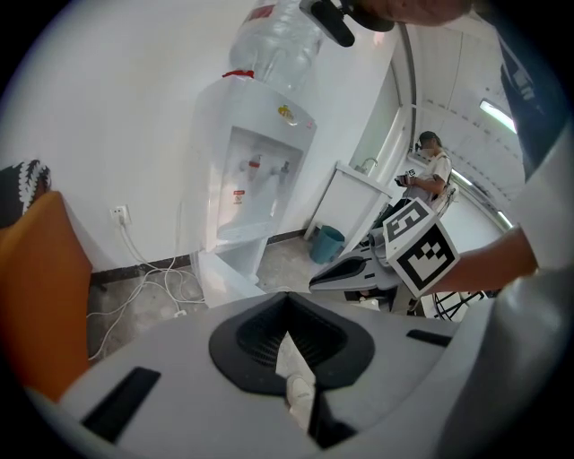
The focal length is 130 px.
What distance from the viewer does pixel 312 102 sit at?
569mm

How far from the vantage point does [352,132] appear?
0.928m

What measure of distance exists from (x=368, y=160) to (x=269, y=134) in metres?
1.468

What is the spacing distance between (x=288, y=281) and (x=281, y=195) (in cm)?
64.1

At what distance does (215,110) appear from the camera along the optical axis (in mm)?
203

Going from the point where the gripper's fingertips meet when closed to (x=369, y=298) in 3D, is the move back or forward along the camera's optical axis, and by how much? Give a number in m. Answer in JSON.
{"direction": "forward", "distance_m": 0.035}

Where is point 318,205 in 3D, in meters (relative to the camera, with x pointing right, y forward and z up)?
(0.317, 1.284, 0.218)

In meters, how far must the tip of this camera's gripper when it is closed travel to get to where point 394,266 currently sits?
0.098

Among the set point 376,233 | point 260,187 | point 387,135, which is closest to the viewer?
point 376,233

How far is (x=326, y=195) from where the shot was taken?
1.176 meters

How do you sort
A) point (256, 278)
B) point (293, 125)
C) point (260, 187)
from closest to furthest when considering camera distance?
1. point (293, 125)
2. point (260, 187)
3. point (256, 278)

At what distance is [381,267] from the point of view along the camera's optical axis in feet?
0.463

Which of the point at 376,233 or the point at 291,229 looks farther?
the point at 291,229

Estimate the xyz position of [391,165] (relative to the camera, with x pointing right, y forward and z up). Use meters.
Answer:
(2.485, 2.563, 1.485)

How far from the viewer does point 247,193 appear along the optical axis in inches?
15.19

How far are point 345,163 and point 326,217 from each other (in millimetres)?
544

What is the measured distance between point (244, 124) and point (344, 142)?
3.397ft

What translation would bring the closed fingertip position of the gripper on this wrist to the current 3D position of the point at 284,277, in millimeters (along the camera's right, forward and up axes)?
(-17, 808, -292)

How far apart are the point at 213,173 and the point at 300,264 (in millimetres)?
969

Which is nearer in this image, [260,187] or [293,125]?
[293,125]

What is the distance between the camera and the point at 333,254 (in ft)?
3.649

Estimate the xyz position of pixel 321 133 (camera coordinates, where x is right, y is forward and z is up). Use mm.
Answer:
(226, 747, 606)

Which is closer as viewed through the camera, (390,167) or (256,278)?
(256,278)

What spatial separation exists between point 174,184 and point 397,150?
3968 mm

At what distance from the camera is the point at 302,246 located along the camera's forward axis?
130.7cm

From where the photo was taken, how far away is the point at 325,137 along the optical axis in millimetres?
789

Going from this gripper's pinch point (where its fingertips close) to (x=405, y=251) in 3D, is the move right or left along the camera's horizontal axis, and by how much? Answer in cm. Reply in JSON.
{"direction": "right", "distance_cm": 10.4}
